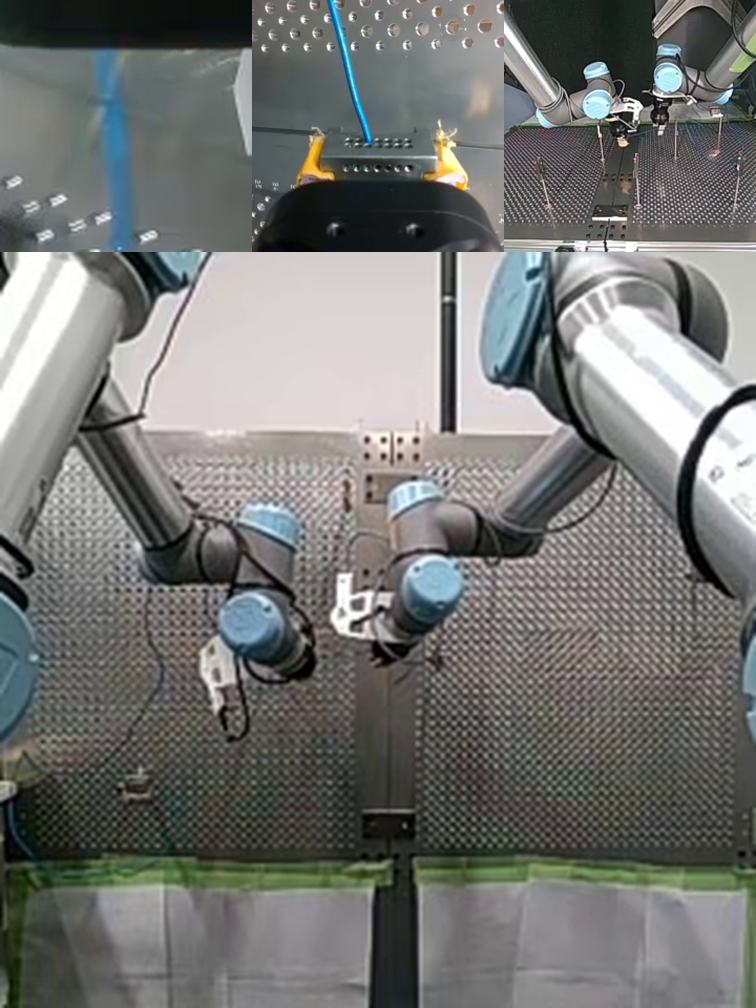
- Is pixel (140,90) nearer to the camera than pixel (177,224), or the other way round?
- pixel (177,224)
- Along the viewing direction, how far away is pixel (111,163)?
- 32.8 centimetres
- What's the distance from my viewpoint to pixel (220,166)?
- 34.9 centimetres
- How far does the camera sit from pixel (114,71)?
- 37.5 centimetres
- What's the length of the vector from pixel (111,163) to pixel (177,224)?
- 4.1 centimetres
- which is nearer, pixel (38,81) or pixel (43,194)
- pixel (43,194)
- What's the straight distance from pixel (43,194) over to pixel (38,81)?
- 7.2 centimetres
